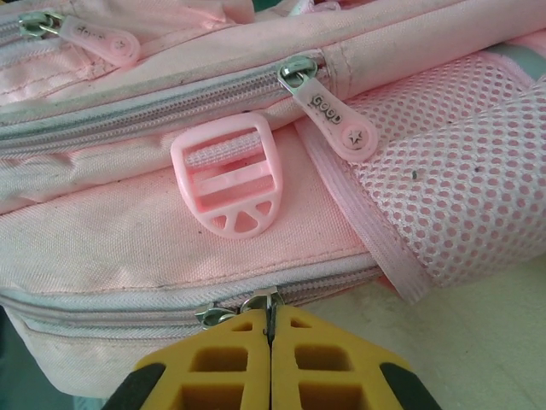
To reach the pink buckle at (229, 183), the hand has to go left.
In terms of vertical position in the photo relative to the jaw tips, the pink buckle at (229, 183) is further up.
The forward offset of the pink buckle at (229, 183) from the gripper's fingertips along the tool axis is 0.04 m.
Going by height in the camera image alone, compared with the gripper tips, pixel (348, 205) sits higher.
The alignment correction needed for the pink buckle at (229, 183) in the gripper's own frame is 0.02 m to the left and 0.03 m up.
